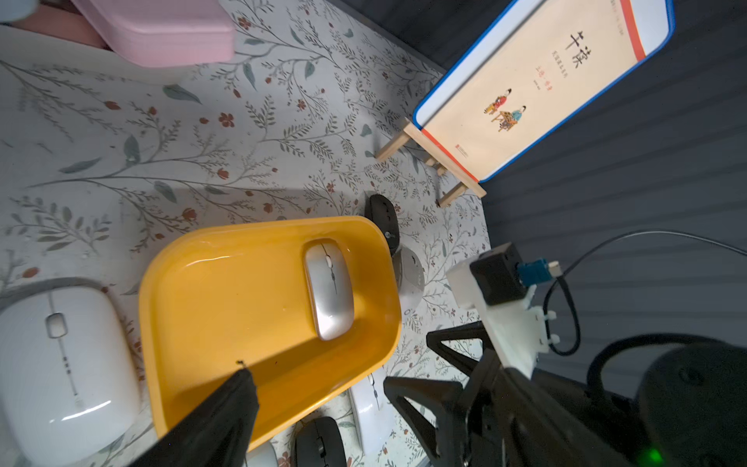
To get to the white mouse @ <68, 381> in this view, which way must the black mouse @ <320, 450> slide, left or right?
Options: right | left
left
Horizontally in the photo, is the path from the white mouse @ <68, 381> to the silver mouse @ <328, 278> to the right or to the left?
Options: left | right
right
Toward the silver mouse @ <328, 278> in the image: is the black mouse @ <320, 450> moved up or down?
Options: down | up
up
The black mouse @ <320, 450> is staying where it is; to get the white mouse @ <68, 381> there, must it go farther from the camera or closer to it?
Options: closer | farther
farther
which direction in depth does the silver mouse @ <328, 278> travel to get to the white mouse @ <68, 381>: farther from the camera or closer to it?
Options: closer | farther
closer
